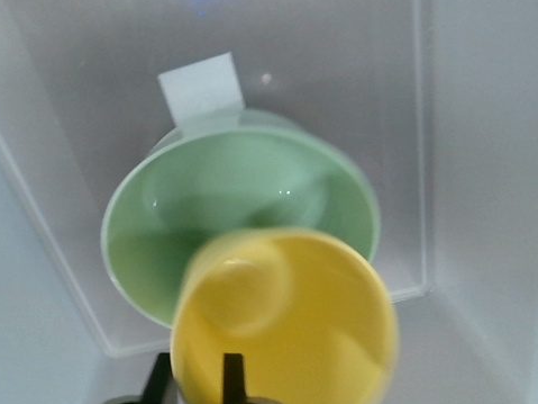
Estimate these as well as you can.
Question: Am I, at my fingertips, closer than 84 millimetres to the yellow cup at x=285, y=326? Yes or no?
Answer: Yes

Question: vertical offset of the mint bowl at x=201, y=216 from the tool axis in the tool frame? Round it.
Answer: Up: 5 centimetres

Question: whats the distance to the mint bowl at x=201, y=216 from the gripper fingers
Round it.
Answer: 9 centimetres

